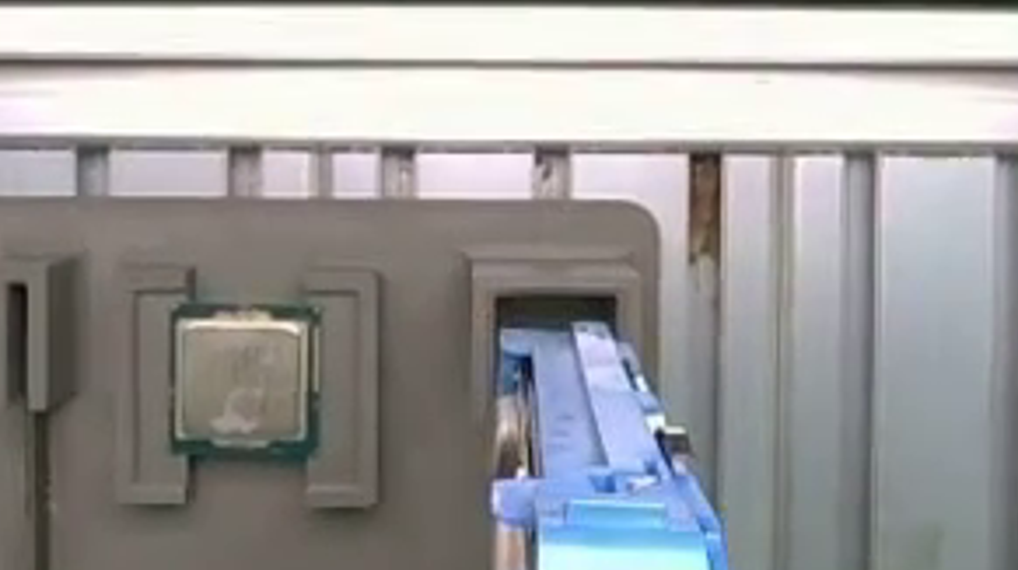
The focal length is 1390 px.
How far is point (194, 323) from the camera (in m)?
0.34
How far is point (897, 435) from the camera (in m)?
0.36
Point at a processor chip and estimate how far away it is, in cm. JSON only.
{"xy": [246, 365], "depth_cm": 34.2}
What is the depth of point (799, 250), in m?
0.36
